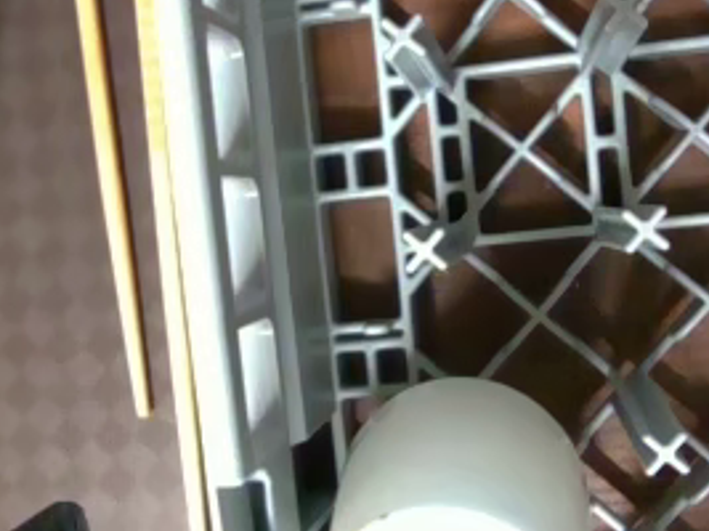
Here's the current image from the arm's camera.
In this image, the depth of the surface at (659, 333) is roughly twenty-eight centimetres.
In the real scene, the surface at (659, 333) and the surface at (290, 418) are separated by thirteen centimetres, point to point.
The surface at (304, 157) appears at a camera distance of twenty-eight centimetres.
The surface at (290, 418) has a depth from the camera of twenty-six centimetres.
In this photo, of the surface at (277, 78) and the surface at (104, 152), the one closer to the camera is the surface at (277, 78).
